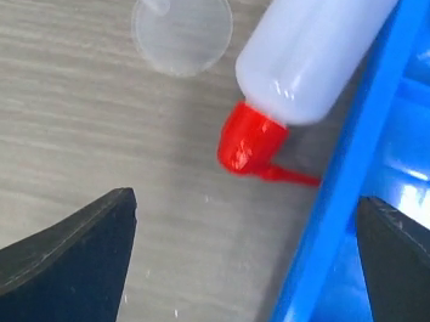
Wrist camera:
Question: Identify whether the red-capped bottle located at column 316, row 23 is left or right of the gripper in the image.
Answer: Right, as far as I can tell.

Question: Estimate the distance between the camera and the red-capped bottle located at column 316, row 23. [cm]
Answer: It's 24.3 centimeters away.

